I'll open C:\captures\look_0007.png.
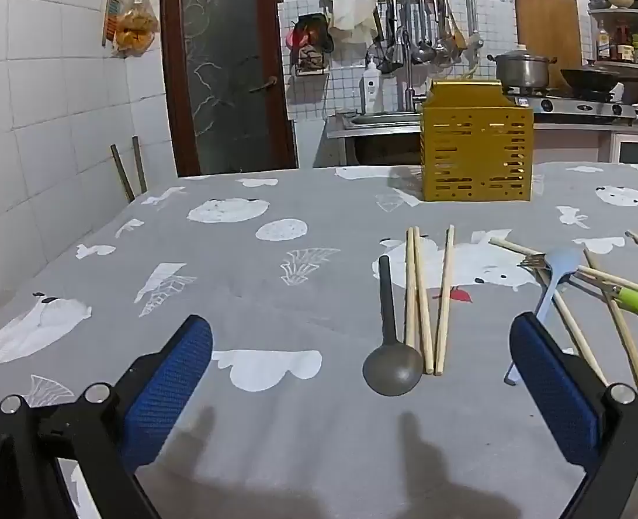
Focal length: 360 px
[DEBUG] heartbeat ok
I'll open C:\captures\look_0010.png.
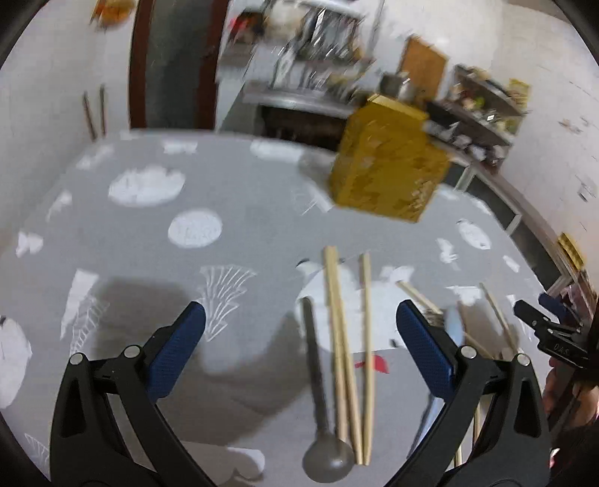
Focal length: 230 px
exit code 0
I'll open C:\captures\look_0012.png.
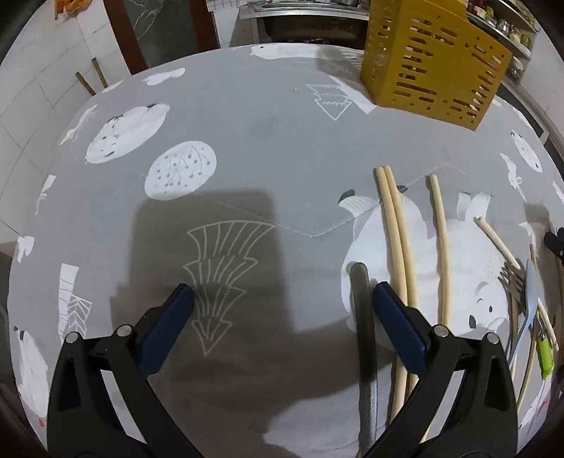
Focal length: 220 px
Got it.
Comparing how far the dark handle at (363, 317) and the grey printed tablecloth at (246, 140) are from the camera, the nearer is the dark handle.
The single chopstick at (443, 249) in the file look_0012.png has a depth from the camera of 4 in.
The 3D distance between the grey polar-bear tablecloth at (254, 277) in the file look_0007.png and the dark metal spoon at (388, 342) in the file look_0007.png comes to 6 in.
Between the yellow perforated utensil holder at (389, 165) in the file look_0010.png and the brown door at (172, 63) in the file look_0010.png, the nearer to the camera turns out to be the yellow perforated utensil holder.
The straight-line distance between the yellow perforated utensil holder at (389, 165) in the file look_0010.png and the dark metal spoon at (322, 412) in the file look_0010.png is 12 in.
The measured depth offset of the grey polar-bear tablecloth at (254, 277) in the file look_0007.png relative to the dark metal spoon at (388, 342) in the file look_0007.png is 4 in.
